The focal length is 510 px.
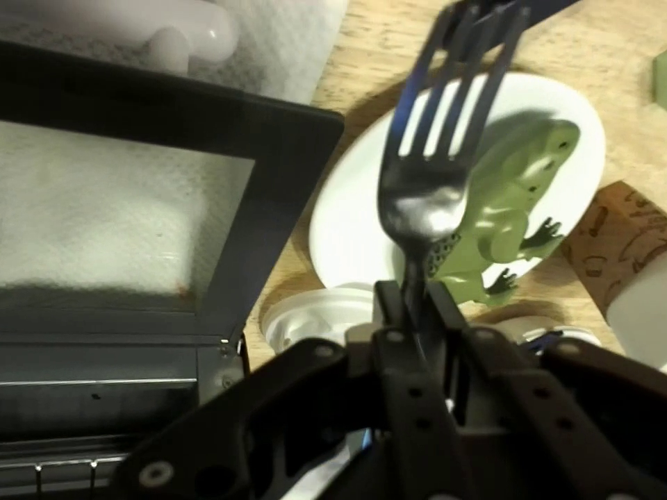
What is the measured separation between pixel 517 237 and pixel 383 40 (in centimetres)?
12.3

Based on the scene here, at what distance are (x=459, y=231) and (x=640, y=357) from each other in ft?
0.446

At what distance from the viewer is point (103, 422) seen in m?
0.339

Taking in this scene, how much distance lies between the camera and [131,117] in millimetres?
161

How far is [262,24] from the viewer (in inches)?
8.21

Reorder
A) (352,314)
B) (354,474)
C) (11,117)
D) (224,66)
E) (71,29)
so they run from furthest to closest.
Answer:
(352,314) > (224,66) > (71,29) > (11,117) > (354,474)

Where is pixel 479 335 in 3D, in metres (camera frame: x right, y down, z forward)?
(0.036, 0.021, 0.128)

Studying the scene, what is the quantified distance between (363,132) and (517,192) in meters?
0.083

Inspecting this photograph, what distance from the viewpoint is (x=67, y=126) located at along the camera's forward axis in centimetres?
15.9

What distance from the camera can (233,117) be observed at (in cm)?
17.0

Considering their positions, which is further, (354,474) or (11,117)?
(11,117)

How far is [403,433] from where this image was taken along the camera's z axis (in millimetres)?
86

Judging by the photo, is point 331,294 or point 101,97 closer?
point 101,97

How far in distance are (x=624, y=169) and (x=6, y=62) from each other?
33.7 centimetres

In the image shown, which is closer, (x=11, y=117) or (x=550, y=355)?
(x=550, y=355)

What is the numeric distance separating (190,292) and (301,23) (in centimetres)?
15.4

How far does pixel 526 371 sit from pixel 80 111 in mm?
144

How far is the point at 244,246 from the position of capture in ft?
0.751

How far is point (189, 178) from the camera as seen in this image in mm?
225

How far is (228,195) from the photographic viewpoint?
20.4 cm

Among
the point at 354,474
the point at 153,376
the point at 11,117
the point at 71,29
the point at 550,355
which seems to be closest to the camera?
the point at 354,474

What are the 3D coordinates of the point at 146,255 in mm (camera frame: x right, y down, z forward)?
(-100, 3, 270)

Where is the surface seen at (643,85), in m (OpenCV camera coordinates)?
(0.171, -0.091, 0.286)
